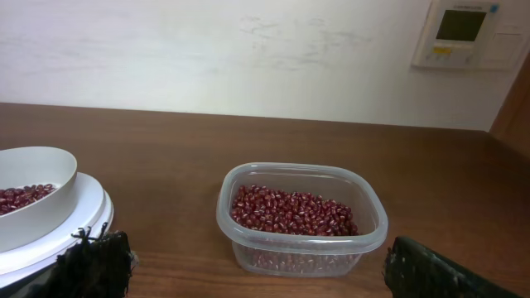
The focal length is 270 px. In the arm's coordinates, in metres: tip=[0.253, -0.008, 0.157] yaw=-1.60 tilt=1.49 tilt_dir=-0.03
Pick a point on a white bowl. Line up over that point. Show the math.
White bowl: at (31, 165)
Going straight down, the gripper lands: below the image
Gap right in the image ≈ -0.251 m
Gap up in the image ≈ 0.180 m
Image right, in the arm's axes = (cos(yaw), sin(yaw)) = (cos(-1.60), sin(-1.60)) = (-0.029, -1.000)
Image up, in the arm's axes = (-sin(yaw), cos(yaw)) = (1.000, -0.029)
Move = gap right * image right + gap up * image up = -0.251 * (-0.029, -1.000) + 0.180 * (1.000, -0.029) = (0.187, 0.246) m
Target = tip + move = (0.253, -0.008) + (0.187, 0.246) = (0.440, 0.238) m
Distance to move = sqrt(0.187^2 + 0.246^2) = 0.309 m
Lined up before the move (within 0.02 m)? 0.309 >= 0.02, so no
